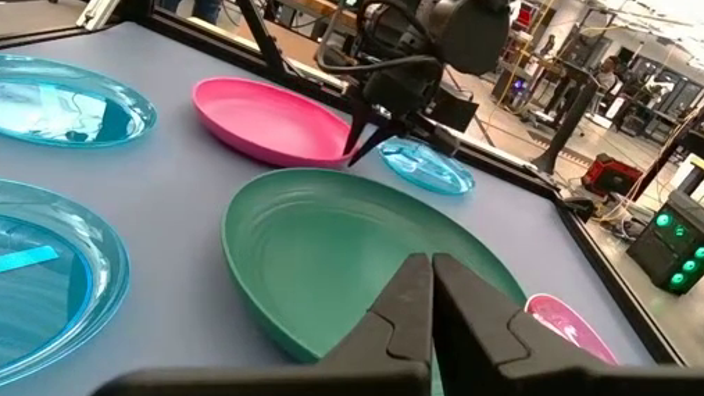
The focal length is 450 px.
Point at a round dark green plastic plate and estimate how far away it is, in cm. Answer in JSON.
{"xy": [324, 229], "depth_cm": 39.7}
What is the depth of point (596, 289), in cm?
54.5
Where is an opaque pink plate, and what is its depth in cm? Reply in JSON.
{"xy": [546, 306], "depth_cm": 37.1}
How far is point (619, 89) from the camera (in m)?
4.126
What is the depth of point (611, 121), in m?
4.094
